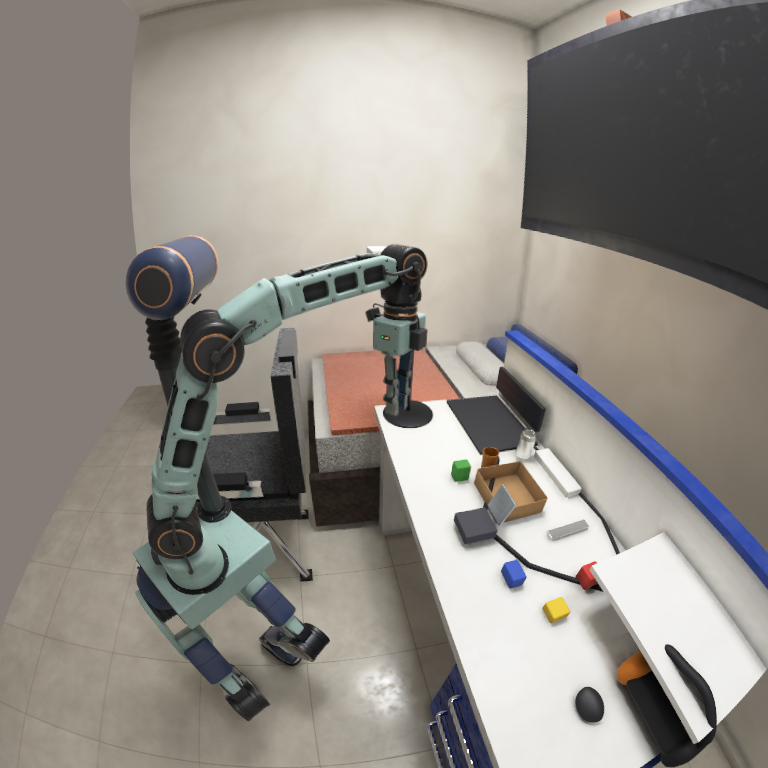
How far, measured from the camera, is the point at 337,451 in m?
1.620

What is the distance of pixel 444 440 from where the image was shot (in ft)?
4.218

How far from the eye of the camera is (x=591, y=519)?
92.4cm

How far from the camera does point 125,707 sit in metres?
0.782

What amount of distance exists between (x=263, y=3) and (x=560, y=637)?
9.744 feet

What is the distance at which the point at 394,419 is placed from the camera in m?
1.378

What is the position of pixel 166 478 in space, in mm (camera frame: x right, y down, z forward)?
(-350, 152, 505)

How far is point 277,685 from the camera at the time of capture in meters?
1.043

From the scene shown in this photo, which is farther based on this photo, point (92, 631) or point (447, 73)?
point (447, 73)

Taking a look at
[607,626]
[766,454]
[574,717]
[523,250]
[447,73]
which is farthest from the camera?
[523,250]

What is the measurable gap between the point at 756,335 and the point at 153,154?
290.5 centimetres

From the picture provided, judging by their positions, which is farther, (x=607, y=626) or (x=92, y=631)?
(x=92, y=631)

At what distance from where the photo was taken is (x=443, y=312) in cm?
232.2

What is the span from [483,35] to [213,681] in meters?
3.206

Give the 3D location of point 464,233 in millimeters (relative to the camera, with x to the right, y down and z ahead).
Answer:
(497, -929, 2094)

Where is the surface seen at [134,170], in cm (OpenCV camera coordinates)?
(-143.2, -122.5, 150.7)

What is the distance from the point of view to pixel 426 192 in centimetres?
193.5

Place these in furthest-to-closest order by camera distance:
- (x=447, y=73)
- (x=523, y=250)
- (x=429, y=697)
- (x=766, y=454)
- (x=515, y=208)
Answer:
(x=523, y=250) > (x=515, y=208) > (x=447, y=73) > (x=429, y=697) > (x=766, y=454)

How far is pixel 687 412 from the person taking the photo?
1126 millimetres

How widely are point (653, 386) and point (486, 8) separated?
2.350 m

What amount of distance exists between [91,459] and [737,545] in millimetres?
3356

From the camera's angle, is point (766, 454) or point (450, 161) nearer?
point (766, 454)

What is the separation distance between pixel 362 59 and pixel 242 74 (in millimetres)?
672
